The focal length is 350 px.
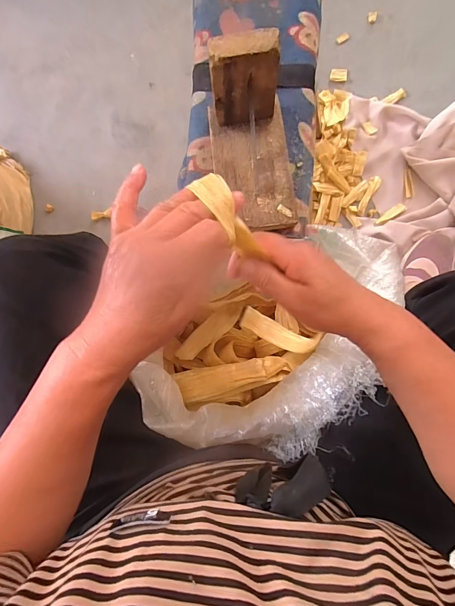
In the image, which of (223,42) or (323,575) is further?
(223,42)

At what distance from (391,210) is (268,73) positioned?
1.918 feet

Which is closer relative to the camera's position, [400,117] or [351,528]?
[351,528]

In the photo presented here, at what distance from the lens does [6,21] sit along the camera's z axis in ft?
3.12

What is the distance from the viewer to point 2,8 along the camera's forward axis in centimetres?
96.4

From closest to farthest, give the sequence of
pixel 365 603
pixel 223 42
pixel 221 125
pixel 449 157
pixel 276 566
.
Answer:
1. pixel 365 603
2. pixel 276 566
3. pixel 223 42
4. pixel 221 125
5. pixel 449 157

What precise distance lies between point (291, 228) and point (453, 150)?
63.5 cm

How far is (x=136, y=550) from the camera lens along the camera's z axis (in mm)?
205

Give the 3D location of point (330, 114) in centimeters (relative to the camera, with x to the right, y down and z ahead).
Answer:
(23.3, -42.6, 78.6)

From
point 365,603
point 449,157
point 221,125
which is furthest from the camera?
point 449,157

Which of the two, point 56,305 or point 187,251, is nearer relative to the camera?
point 187,251

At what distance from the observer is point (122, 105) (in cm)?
86.0

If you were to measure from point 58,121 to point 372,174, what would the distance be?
2.560ft

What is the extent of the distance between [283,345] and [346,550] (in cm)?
24.1

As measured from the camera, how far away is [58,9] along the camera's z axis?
920 mm

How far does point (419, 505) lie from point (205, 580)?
0.27 metres

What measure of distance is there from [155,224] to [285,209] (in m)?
0.16

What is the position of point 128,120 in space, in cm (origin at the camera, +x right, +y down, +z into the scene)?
(-24.4, -44.8, 85.4)

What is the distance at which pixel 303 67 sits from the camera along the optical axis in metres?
0.38

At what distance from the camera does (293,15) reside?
37.7cm

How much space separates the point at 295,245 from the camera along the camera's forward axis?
26.9cm

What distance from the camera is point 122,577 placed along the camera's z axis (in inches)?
7.51

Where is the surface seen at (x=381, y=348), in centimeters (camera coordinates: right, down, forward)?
(11.8, 3.5, 26.7)
